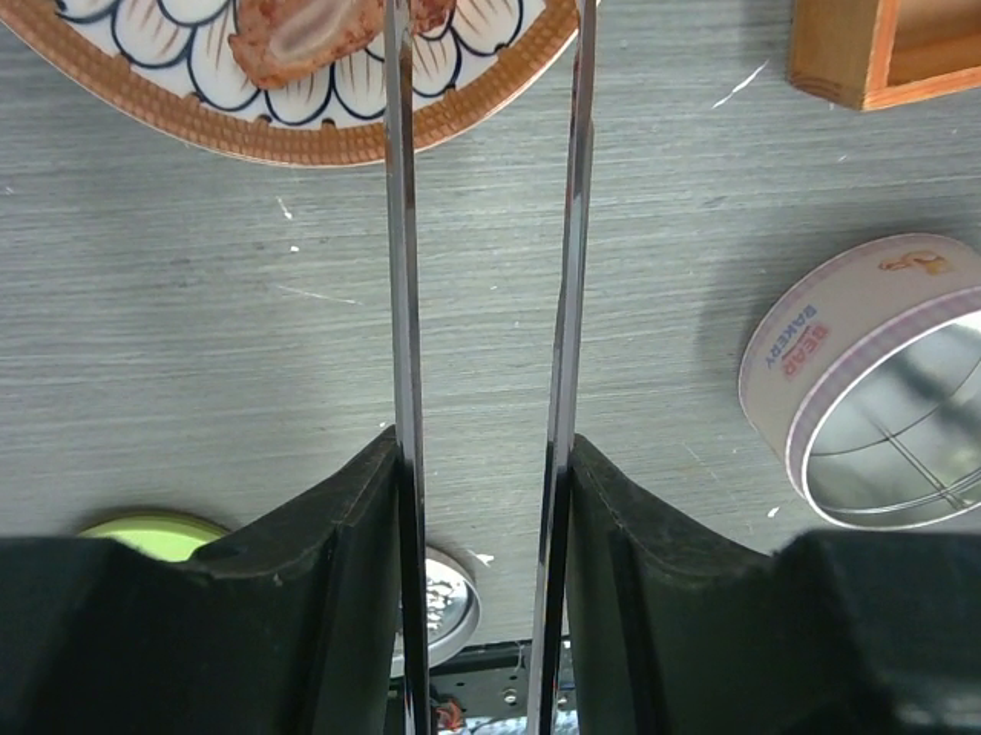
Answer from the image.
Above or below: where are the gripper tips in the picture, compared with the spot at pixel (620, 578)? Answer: above
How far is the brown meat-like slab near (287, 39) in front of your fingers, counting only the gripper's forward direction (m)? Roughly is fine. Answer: 0.11
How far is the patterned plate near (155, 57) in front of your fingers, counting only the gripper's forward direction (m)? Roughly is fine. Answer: 0.11
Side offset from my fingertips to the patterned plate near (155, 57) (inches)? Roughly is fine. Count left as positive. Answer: 4
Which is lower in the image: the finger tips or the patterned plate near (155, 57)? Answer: the finger tips
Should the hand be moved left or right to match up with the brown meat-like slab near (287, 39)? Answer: left
